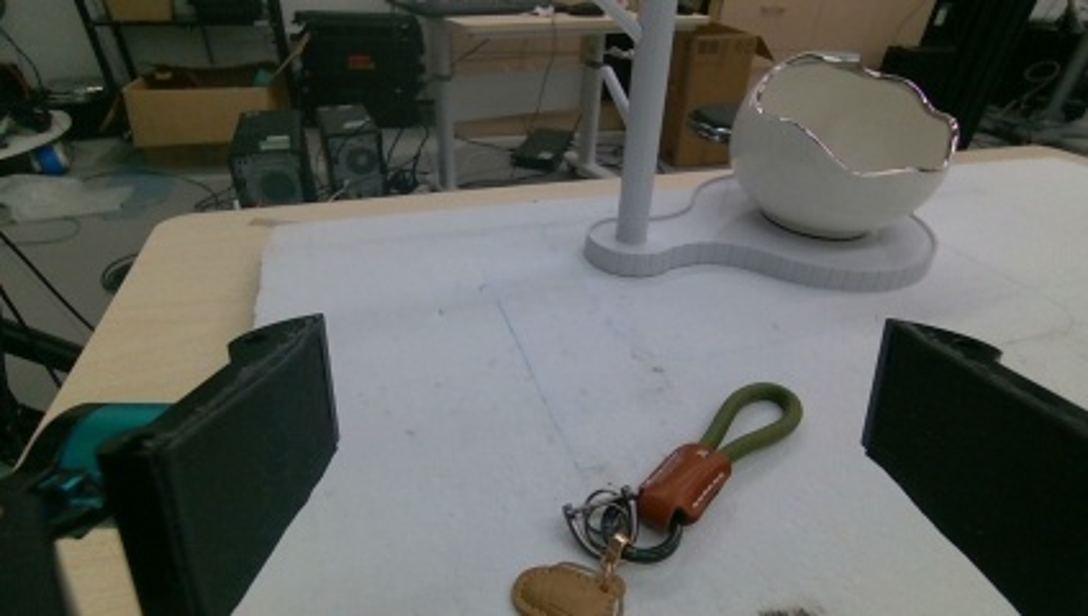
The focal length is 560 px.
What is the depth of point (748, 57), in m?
2.136
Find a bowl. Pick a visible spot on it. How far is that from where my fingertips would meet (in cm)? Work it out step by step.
Where the fingertips would meet: pixel (591, 344), depth ~ 11.4 cm
Bowl: pixel (845, 139), depth ~ 41.1 cm
Forward = object depth - fingertip depth = 41.1 - 11.4 = 29.7 cm
Right of the fingertips ~ 21.4 cm
Down from the fingertips ~ -13.2 cm
Straight-line distance = sqrt(forward**2 + right**2 + down**2) = sqrt(29.7**2 + 21.4**2 + (-13.2)**2) = 38.9 cm
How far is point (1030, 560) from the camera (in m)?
0.065
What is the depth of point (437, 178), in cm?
206.3
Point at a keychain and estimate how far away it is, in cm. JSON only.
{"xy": [568, 589], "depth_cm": 17.8}
